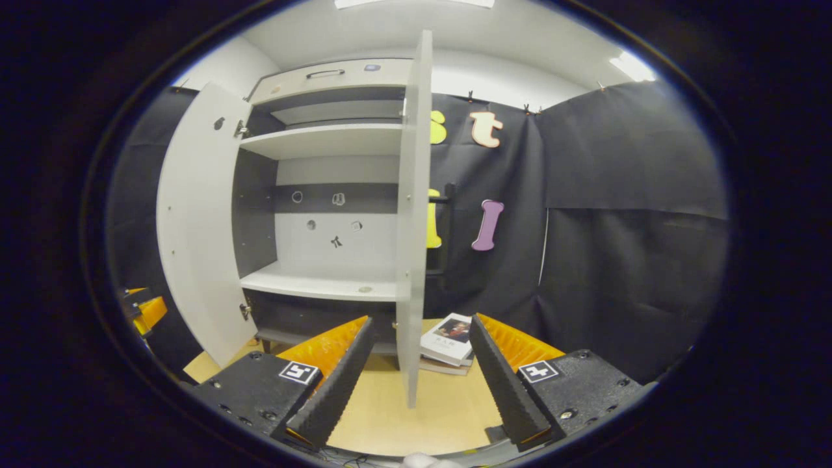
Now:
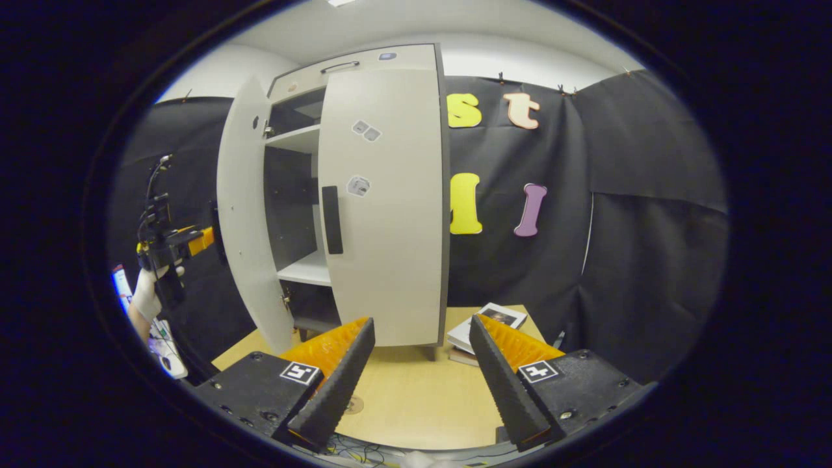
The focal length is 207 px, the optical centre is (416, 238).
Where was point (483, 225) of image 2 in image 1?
[443, 239]
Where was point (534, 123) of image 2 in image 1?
[496, 142]
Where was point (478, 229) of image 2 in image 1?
[438, 243]
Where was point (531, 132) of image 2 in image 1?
[492, 151]
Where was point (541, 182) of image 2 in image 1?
[498, 198]
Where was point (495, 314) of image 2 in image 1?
[458, 324]
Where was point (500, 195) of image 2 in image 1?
[458, 211]
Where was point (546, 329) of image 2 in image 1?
hidden
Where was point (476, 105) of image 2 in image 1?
[442, 123]
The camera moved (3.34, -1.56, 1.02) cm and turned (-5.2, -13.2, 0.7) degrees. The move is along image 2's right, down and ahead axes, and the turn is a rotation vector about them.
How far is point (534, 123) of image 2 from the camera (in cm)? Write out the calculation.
In image 1: (496, 142)
Lens distortion: too large to triangulate
Depth by eye ≈ 73.2 cm
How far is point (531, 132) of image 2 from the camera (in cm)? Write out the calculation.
In image 1: (492, 151)
Lens distortion: too large to triangulate
Depth by eye ≈ 75.1 cm
